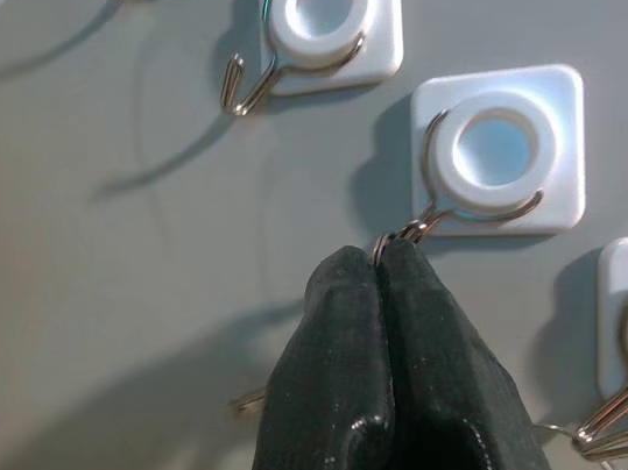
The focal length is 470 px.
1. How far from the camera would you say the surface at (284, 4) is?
Roughly 13.0 cm
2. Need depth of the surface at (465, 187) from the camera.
Roughly 11.3 cm
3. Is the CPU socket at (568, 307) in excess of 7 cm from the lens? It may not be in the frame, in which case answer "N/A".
N/A
